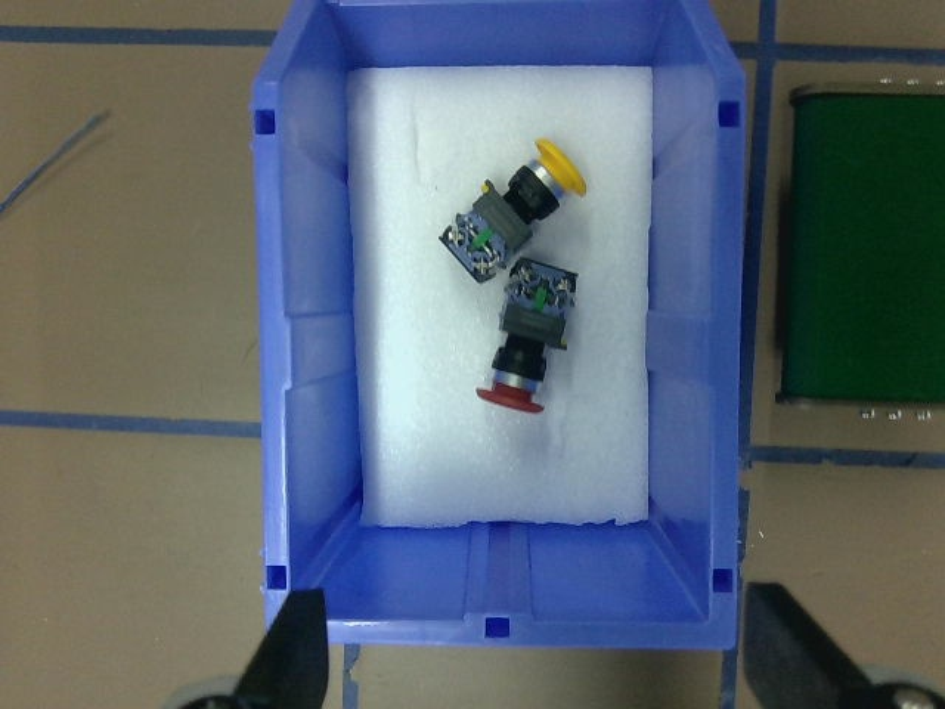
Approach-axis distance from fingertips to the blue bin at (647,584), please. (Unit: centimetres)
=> 15.6
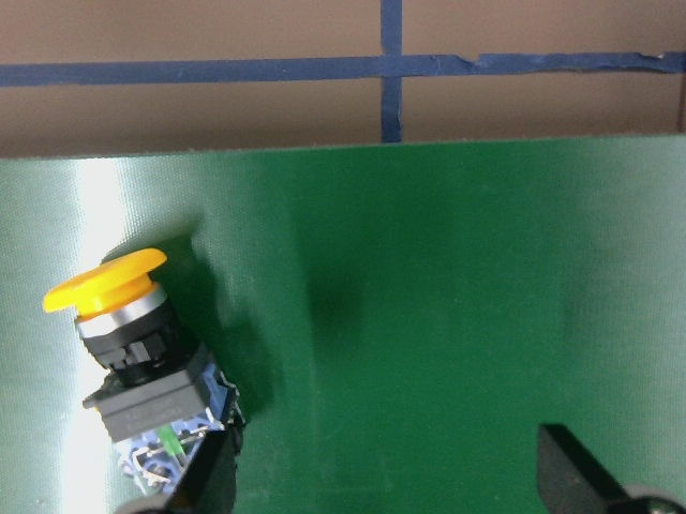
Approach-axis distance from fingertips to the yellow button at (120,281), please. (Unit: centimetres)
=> 0.5
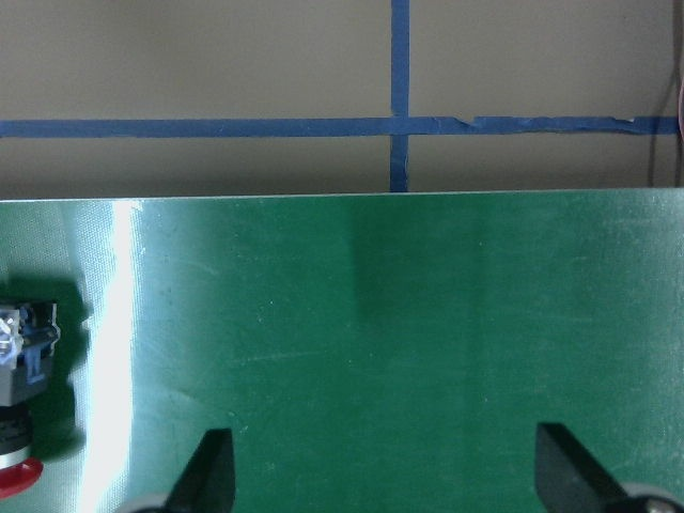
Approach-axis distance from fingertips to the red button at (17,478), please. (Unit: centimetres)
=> 5.0
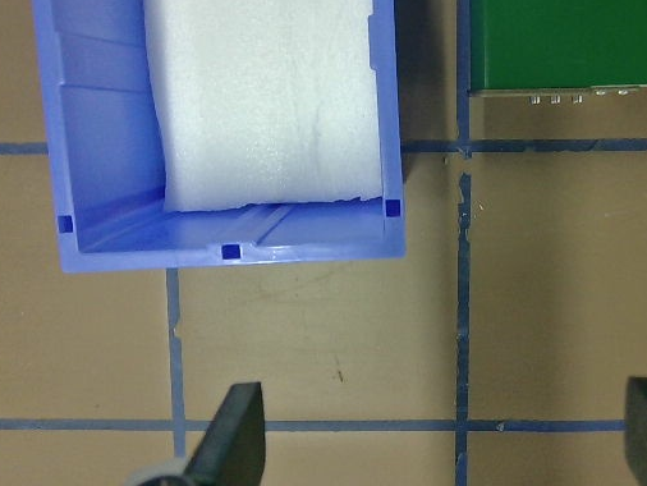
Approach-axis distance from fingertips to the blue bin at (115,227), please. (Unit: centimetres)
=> 22.1
